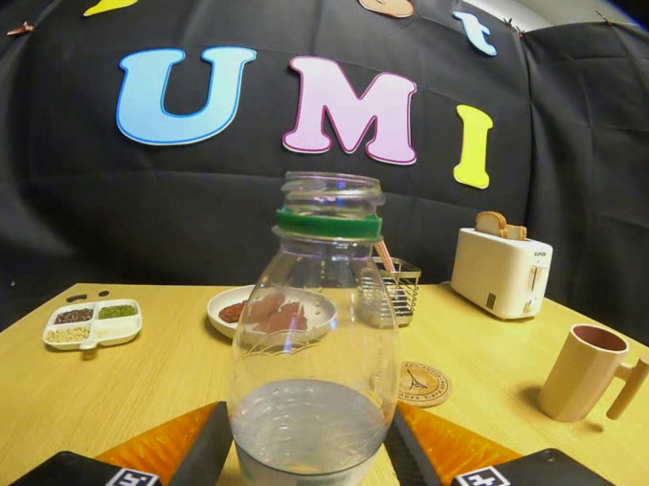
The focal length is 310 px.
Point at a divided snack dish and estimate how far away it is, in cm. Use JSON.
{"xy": [78, 335], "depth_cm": 31.1}
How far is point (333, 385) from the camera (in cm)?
9.3
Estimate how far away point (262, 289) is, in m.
0.101
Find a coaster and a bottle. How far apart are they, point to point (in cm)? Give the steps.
Coaster: pixel (423, 389), depth ≈ 29.0 cm
Bottle: pixel (317, 364), depth ≈ 9.3 cm
Offset in the image plane ≈ 14.9 cm
Depth offset = 29.0 - 9.3 = 19.7 cm
Total distance = √(offset in the image plane² + depth offset²) = √(14.9² + 19.7²) = 24.7 cm
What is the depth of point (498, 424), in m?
0.234
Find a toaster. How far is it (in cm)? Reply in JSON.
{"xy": [500, 273], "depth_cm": 51.5}
